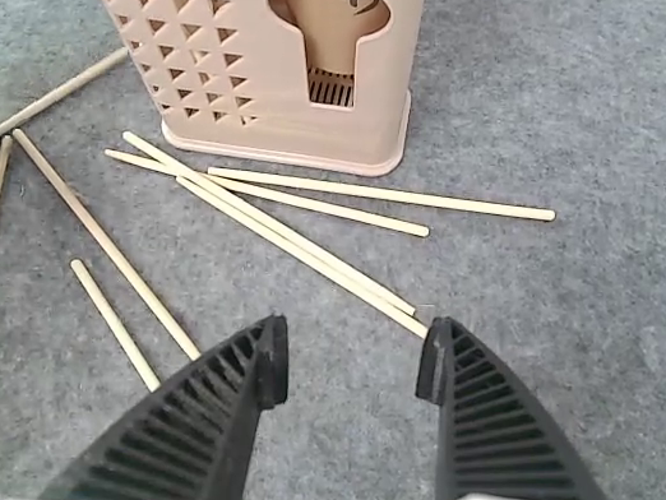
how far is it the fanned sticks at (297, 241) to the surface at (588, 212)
162 mm

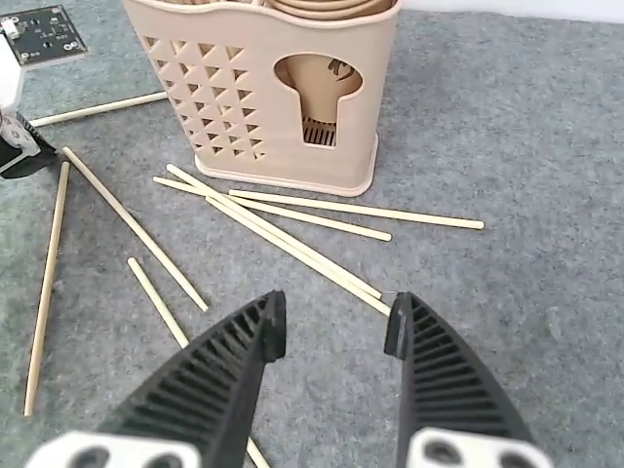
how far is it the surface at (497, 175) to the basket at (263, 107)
196 mm

